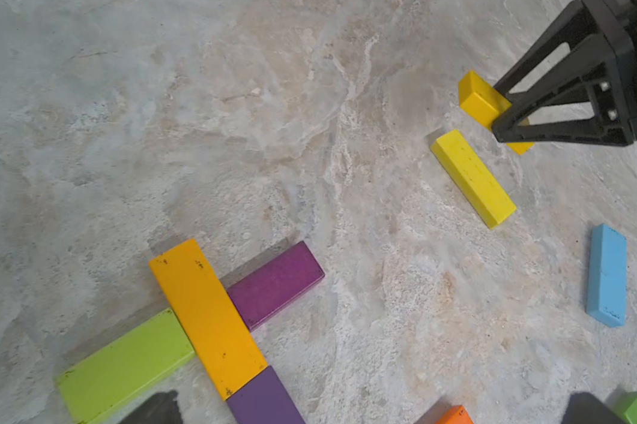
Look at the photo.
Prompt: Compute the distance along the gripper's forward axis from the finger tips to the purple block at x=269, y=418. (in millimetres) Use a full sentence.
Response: Measured along the approach axis, the fingertips are short of the purple block at x=269, y=418 by 82 millimetres.

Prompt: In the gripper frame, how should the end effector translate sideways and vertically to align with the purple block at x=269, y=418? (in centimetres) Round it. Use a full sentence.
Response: In gripper coordinates, pointing the fingers straight at the purple block at x=269, y=418 calls for a shift of 6 centimetres left and 13 centimetres down.

